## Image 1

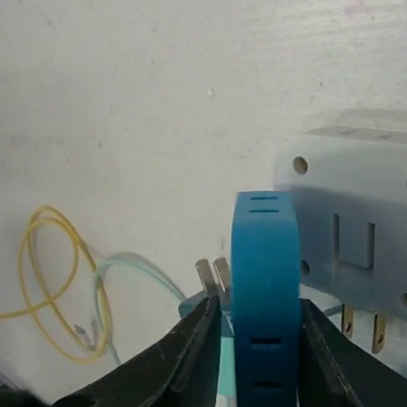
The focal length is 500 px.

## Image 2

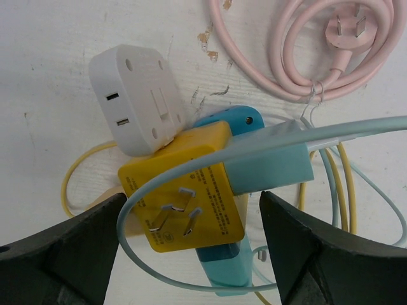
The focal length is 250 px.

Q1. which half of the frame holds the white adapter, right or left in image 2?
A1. Left

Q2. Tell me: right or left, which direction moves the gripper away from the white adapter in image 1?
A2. Left

